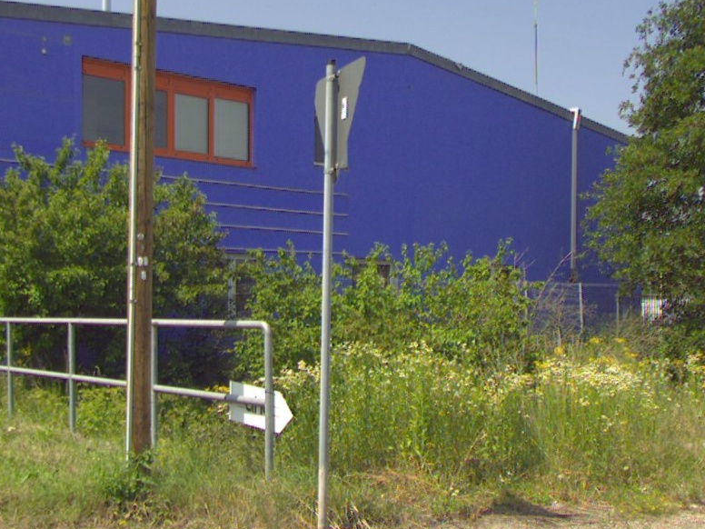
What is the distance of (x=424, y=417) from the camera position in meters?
7.54

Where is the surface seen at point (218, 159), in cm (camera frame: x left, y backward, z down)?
(280, -1850, -208)

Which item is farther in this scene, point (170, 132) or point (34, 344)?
point (170, 132)

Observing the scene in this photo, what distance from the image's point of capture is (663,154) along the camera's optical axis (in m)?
23.8

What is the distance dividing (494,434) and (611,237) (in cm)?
1585

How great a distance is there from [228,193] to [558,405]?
11321 mm

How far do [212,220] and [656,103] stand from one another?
41.5 feet

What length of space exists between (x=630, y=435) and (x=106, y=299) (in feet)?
28.2

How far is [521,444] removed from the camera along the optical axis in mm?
8160

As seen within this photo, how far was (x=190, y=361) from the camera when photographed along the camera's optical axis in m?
15.4

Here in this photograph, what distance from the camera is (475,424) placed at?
27.6ft

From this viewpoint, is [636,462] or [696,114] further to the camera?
[696,114]

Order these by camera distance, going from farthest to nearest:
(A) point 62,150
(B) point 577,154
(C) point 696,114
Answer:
(B) point 577,154 > (C) point 696,114 > (A) point 62,150

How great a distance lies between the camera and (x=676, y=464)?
8.44 meters

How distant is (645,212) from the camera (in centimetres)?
2473

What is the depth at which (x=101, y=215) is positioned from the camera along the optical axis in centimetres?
1285

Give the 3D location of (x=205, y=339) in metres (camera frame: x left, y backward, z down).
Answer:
(2.61, -15.73, 1.27)

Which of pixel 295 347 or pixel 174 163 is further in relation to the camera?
pixel 174 163

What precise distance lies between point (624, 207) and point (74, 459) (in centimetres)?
1908

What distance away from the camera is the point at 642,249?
76.5 feet

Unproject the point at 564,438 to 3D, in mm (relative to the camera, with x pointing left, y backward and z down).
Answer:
(-1887, -8375, 1526)

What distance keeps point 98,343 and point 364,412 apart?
25.3 feet

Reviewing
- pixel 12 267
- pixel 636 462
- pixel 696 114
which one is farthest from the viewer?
pixel 696 114
